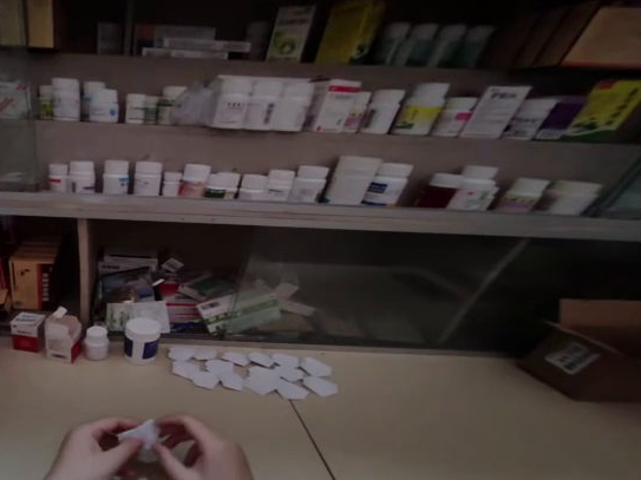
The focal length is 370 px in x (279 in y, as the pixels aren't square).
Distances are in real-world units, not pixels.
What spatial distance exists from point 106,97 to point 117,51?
6.66 inches

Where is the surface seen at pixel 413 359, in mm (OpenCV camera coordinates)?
(144, 266, 747)

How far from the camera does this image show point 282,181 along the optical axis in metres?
0.566

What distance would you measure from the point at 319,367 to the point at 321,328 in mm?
120

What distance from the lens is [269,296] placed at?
0.657 meters

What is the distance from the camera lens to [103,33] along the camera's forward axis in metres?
0.539

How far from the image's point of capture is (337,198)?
0.608 meters

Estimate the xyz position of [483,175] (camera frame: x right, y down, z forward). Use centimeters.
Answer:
(18.5, -10.6, 67.1)

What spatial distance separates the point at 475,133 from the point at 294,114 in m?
0.285

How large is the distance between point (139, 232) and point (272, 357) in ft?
1.797

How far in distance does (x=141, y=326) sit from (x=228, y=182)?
29.4cm

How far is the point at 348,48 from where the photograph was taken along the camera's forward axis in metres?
0.641

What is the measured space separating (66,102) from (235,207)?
0.291 m

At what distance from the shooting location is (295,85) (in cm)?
53.9

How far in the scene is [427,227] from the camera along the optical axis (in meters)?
0.639

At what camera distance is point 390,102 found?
0.642 meters

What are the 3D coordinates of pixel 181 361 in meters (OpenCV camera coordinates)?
(-0.185, 0.245, 0.537)

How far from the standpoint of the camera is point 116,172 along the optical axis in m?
0.457
